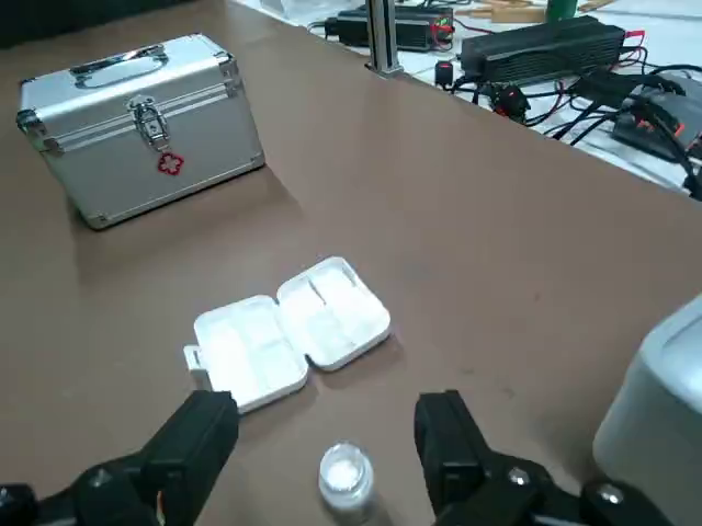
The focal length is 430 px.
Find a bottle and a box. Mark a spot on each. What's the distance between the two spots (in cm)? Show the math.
Bottle: at (346, 477), depth ≈ 24.3 cm
Box: at (291, 345), depth ≈ 36.2 cm
Gap in the image plane ≈ 7.3 cm
Depth gap = 36.2 - 24.3 = 11.9 cm
Straight-line distance = √(gap in the image plane² + depth gap²) = √(7.3² + 11.9²) = 14.0 cm
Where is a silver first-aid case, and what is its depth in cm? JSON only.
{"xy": [136, 125], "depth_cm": 49.6}
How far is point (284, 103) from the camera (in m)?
0.78
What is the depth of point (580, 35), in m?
0.69
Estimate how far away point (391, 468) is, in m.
0.29
